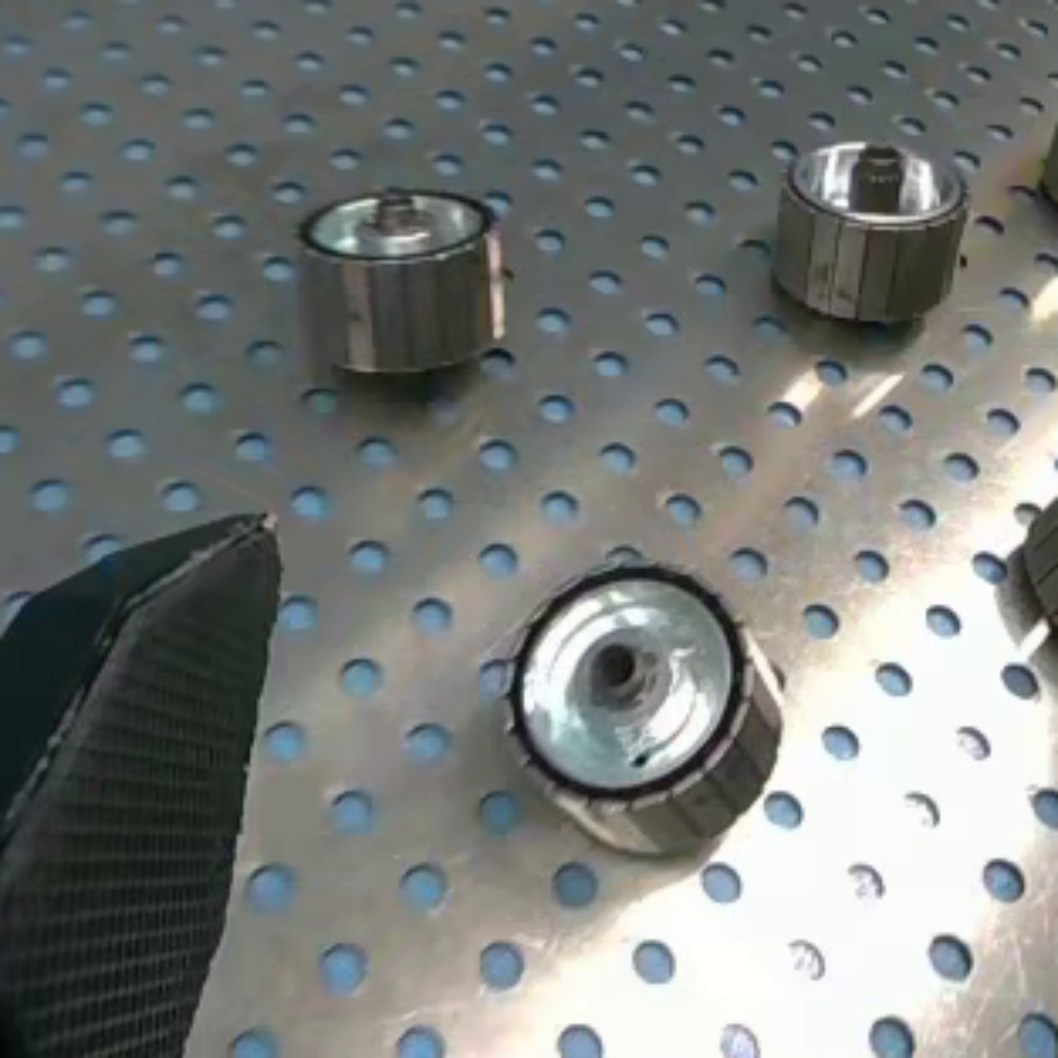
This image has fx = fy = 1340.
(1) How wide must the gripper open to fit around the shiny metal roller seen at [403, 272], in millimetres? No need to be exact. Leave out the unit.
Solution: 36
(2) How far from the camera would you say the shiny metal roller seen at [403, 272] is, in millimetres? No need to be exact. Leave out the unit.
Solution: 237
